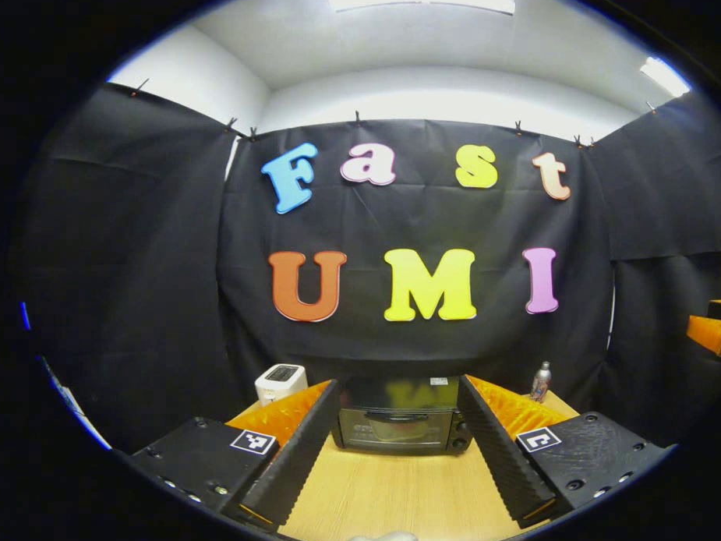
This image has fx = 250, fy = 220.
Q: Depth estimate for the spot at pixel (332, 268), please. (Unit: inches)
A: About 34.8 inches.
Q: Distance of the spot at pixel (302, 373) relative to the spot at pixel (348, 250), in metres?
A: Around 0.504 metres.
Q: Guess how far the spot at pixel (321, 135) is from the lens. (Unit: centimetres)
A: Estimated at 94.7 centimetres.
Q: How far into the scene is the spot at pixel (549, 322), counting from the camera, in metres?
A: 0.718 metres, roughly.
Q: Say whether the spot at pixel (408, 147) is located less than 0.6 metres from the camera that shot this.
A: no
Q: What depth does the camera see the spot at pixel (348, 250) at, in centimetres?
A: I'd say 89.0 centimetres.
